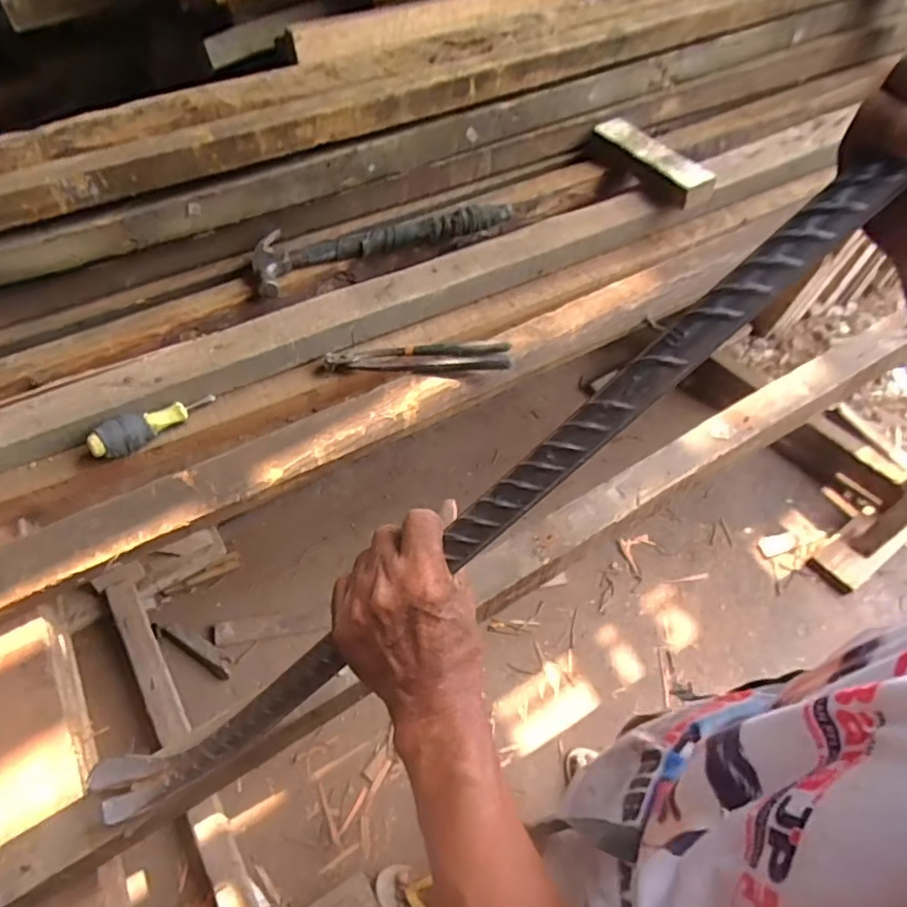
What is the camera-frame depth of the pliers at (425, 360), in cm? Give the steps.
Edges: (318, 363), (511, 358)
Real span across the line of sight ≈ 22.8 cm
Span in the image = √((511 − 318)² + (363 − 358)²) = 193 px
Focal length ≈ 590 px
Distance from the camera = focal length × real span ÷ span in the image = 590 × 22.8 ÷ 193 = 69.7 cm
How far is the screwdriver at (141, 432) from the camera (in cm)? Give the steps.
Edges: (85, 447), (215, 400)
Real span across the line of sight ≈ 15.3 cm
Span in the image = √((215 − 85)² + (447 − 400)²) = 138 px
Distance from the camera = focal length × real span ÷ span in the image = 590 × 15.3 ÷ 138 = 65.4 cm
